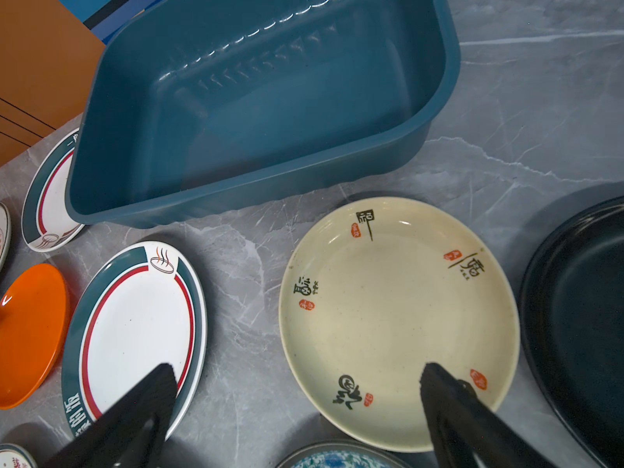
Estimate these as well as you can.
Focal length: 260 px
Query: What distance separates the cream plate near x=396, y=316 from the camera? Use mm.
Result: 196 millimeters
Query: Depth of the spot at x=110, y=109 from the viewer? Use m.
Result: 0.294 meters
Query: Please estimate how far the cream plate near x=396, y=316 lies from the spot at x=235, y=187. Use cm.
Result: 14.5 centimeters
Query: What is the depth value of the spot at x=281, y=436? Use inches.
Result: 7.8 inches
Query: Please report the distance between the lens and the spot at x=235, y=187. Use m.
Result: 0.184 meters
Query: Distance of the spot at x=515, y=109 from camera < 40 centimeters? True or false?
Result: true
